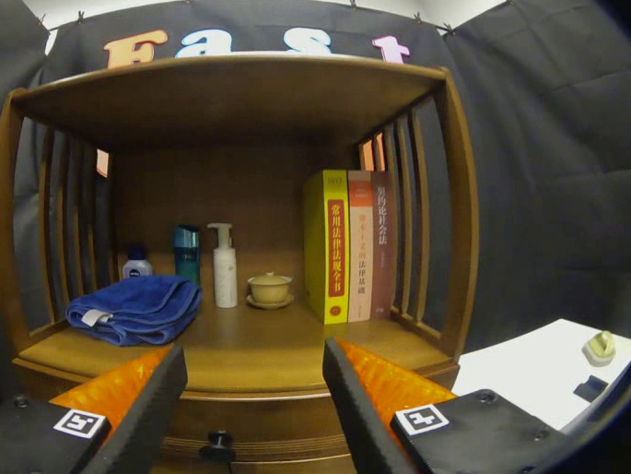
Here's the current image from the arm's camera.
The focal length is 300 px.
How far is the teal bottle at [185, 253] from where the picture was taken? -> Around 54.5 cm.
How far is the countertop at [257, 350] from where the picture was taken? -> Around 36.9 cm.
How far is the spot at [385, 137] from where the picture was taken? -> Around 51.1 cm.
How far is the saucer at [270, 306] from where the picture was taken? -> Around 56.3 cm.
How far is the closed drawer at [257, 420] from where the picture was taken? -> Around 25.9 cm.
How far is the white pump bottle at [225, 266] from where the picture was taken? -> Around 57.9 cm.
